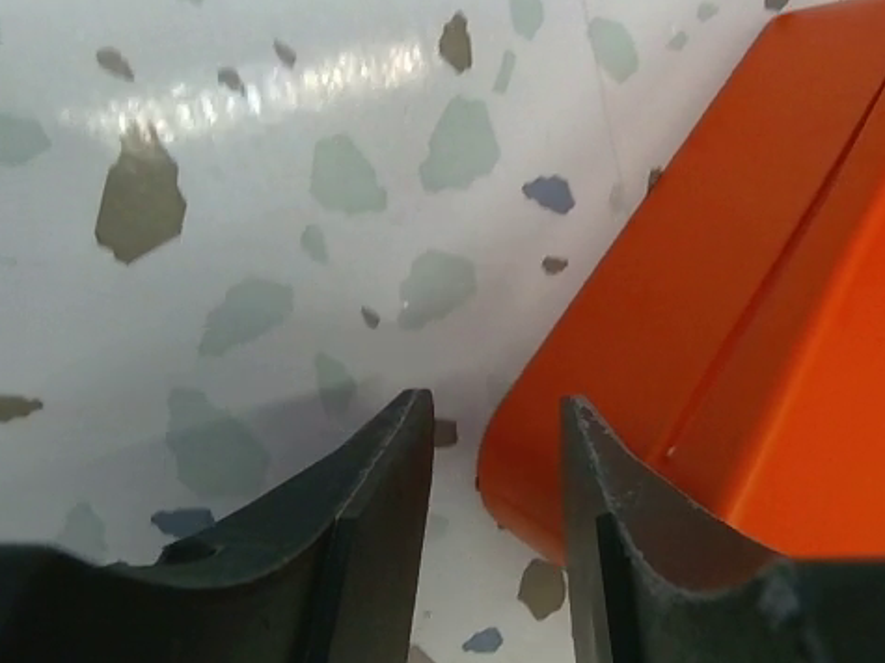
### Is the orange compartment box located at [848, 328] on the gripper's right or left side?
The orange compartment box? right.

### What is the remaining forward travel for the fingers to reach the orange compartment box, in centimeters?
About 1 centimeter.

